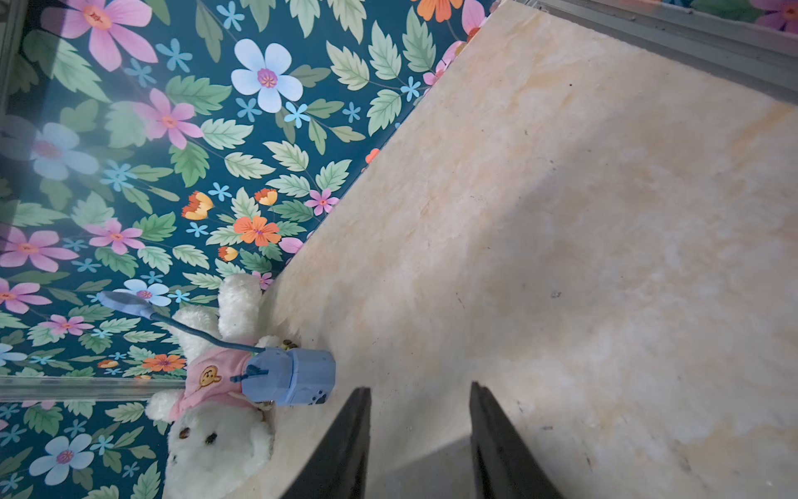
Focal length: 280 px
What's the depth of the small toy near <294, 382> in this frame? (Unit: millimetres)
Approximately 326mm
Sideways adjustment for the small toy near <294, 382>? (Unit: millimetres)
139mm left
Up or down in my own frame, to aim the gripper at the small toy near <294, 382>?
Down
